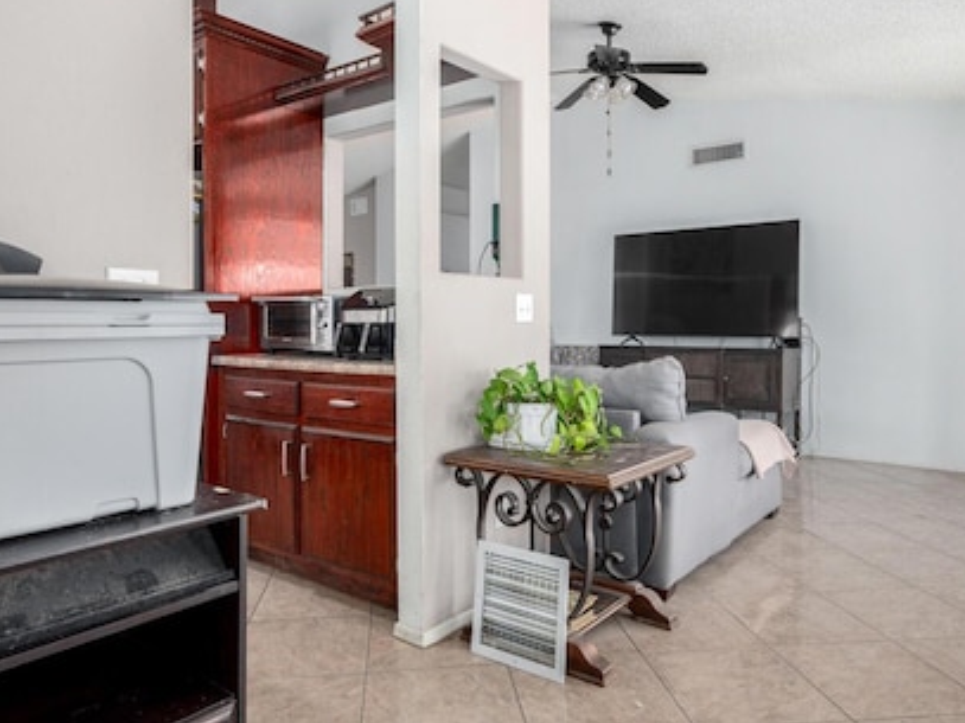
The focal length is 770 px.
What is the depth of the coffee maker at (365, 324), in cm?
312.9
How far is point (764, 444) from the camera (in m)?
3.72
